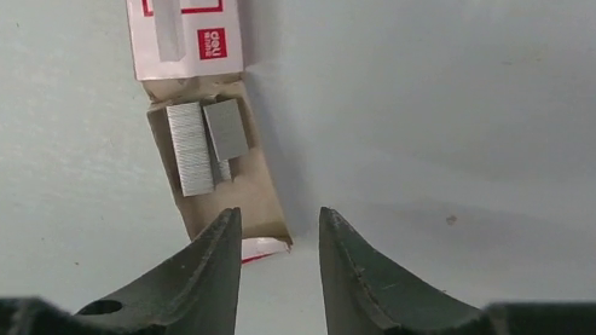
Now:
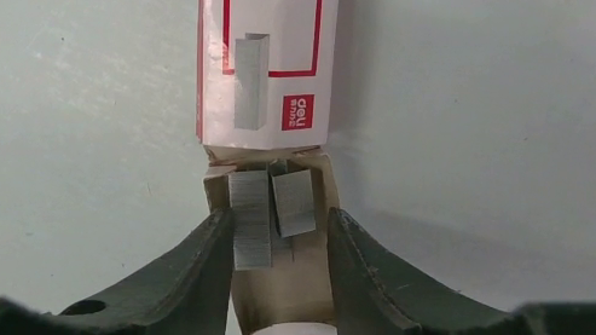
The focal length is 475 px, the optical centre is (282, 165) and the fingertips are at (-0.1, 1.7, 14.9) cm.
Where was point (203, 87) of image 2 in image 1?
[131, 31]
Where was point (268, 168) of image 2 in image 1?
[200, 101]
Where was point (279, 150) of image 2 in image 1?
[202, 78]
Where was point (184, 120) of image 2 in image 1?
[129, 76]
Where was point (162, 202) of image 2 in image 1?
[125, 153]
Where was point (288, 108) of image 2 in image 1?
[203, 40]
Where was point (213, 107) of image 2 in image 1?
[141, 46]
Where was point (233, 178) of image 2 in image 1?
[171, 110]
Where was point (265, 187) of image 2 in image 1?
[199, 117]
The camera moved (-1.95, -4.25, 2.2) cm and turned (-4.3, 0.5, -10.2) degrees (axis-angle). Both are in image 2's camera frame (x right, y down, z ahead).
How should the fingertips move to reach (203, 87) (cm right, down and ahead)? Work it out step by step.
Same point in image 1: (131, 31)
Lens distortion: small
With the camera's turn undone = (131, 31) rotated by (4.3, -0.5, 10.2) degrees = (152, -35)
Shift in y = -35 - 87 = -122 px
Pixels from centre = -35 - 165 = -200 px
Depth = (focal length · move down - pixels from centre · move ahead) / shift = (475 · (-4.25) - (-200) · 2.2) / (-122) = (-2018.75 - (-440)) / (-122) = -1578.75 / (-122) = 12.9 cm
Right of the camera = (x - centre x) · depth / focal length = (203 - 282) · 12.9 / 475 = -2.1 cm
Down from the camera = (y - centre y) · depth / focal length = (87 - 165) · 12.9 / 475 = -2.1 cm
From the fingertips = (right, down, depth) - fingertips = (-2.1, -2.1, 12.9) - (-0.1, 1.7, 14.9) = (-2.0, -3.8, -2.0) cm
Would closing now pinch that exact spot? no
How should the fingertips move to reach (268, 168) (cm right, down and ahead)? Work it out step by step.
Same point in image 1: (200, 101)
Lens distortion: small
With the camera's turn undone = (200, 101) rotated by (4.3, -0.5, 10.2) degrees = (211, 50)
Shift in y = 50 - 168 = -118 px
Pixels from centre = 50 - 165 = -115 px
Depth = (focal length · move down - pixels from centre · move ahead) / shift = (475 · (-4.25) - (-115) · 2.2) / (-118) = (-2018.75 - (-253)) / (-118) = -1765.75 / (-118) = 15.0 cm
Right of the camera = (x - centre x) · depth / focal length = (268 - 282) · 15.0 / 475 = -0.4 cm
Down from the camera = (y - centre y) · depth / focal length = (168 - 165) · 15.0 / 475 = 0.1 cm
From the fingertips = (right, down, depth) - fingertips = (-0.4, 0.1, 15.0) - (-0.1, 1.7, 14.9) = (-0.3, -1.6, 0.1) cm
Would closing now pinch that exact spot? maybe
